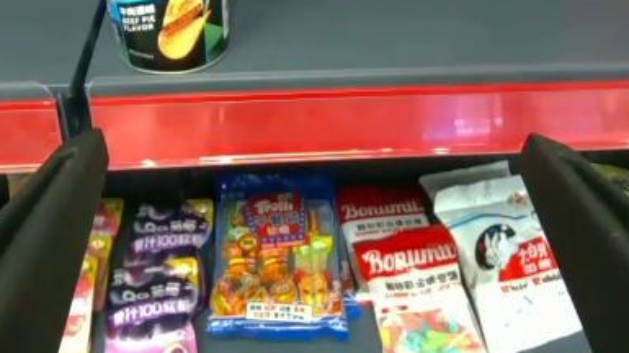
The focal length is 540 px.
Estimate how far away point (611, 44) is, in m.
0.319
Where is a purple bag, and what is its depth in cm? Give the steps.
Position in the image: (156, 285)
Opposite edges: (107, 292), (202, 300)
Span in pixels = √((202 - 107)² + (300 - 292)²) = 95 px
Real span ≈ 11.5 cm
Depth = focal length × real span / span in pixels = 540 × 11.5 / 95 = 65.4 cm
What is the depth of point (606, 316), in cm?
9.3
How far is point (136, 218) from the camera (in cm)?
71.1
